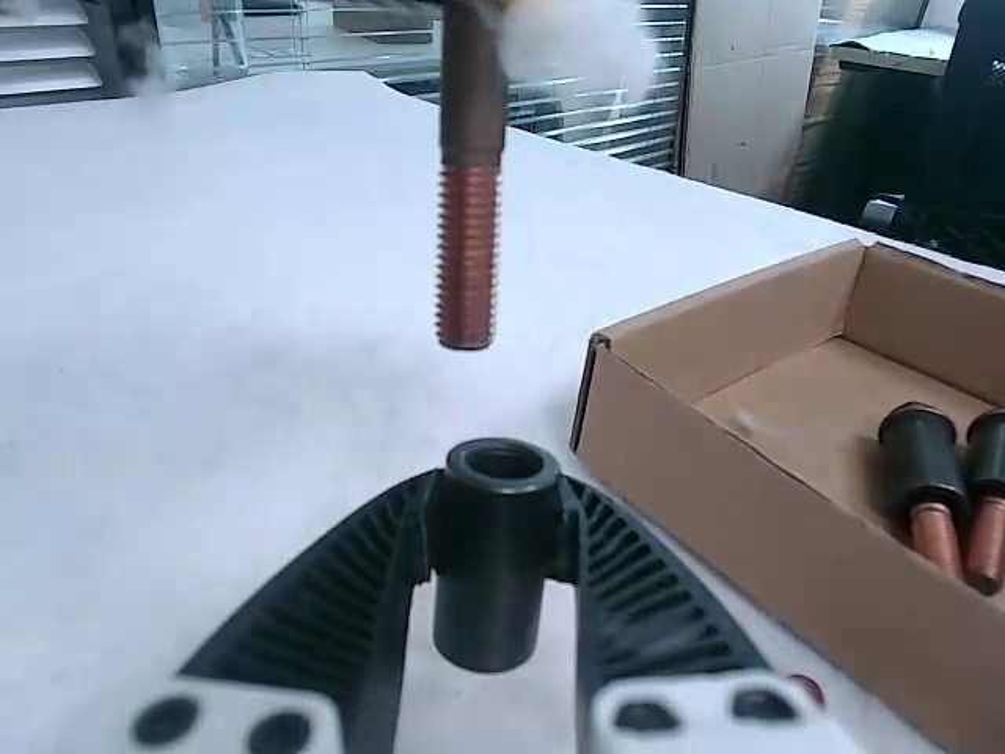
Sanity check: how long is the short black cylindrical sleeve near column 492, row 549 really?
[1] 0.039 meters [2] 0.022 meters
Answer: [1]
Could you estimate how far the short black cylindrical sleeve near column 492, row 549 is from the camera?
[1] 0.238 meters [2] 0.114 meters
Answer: [2]
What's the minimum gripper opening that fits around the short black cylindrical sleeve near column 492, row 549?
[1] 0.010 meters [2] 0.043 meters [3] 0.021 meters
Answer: [3]
